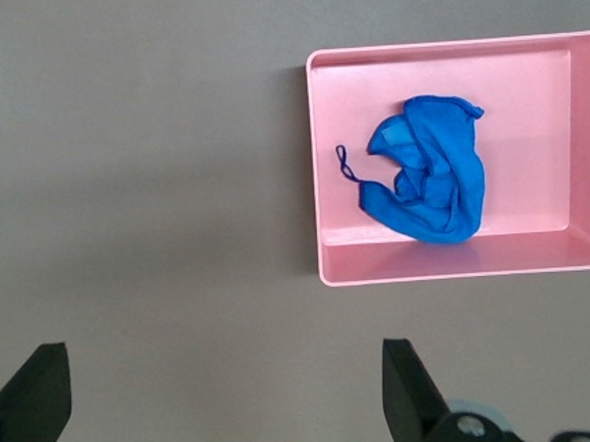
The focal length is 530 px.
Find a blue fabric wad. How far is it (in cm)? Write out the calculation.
Location: (432, 203)
Edge pixels: (411, 98), (411, 236)
Size in the image = 236 - 98 = 138 px
Physical size ~ 16.1 cm
Distance = focal length * physical size / size in the image = 530 * 16.1 / 138 = 61.8 cm
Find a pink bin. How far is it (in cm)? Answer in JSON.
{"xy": [555, 94], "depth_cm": 61.5}
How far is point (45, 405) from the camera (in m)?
0.134
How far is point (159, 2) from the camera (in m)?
0.613
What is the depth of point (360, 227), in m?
0.645
